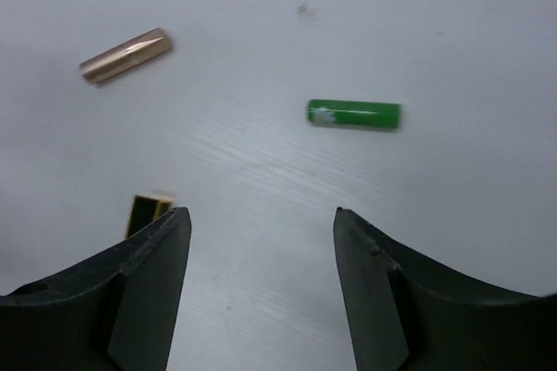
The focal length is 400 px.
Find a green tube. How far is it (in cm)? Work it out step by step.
Location: (355, 113)
Opposite edges: (306, 111), (401, 117)
Size in pixels = sqrt((401 - 306)**2 + (117 - 111)**2) = 95 px
Actual size ~ 6.9 cm
Distance = focal length * actual size / size in pixels = 400 * 6.9 / 95 = 29.1 cm
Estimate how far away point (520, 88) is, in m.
0.278
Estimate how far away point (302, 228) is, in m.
0.295
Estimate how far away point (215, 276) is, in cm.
30.2
